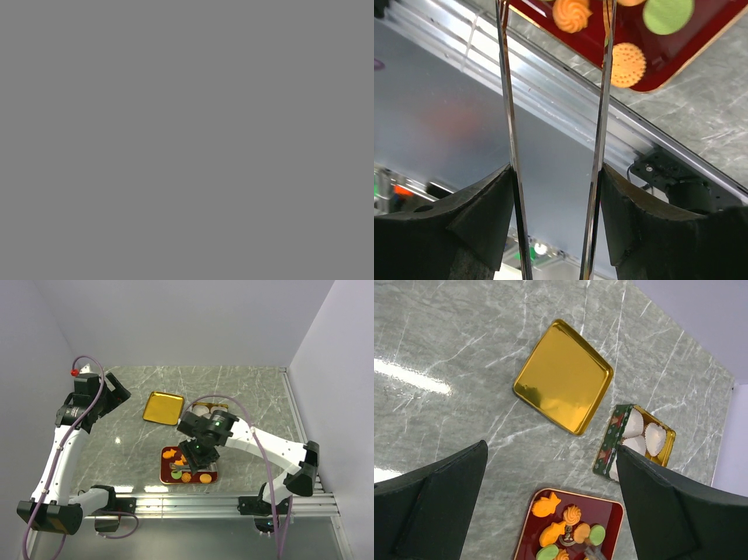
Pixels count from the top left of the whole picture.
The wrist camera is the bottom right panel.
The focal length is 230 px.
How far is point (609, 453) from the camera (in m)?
0.478
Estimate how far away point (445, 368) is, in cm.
35.6
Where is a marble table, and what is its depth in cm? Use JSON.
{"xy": [444, 350], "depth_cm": 35.4}
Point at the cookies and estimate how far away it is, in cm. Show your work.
Pixel: (556, 534)
Edges: (540, 544), (564, 521)
Apparent size = √((564 − 540)² + (544 − 521)²) = 33 px
Real size ≈ 6.3 cm
Depth = focal length × real size ÷ apparent size = 230 × 6.3 ÷ 33 = 43.9 cm
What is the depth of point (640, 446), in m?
0.537
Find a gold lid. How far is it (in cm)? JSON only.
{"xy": [564, 385], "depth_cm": 46.0}
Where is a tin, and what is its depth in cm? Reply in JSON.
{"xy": [606, 450], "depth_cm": 49.0}
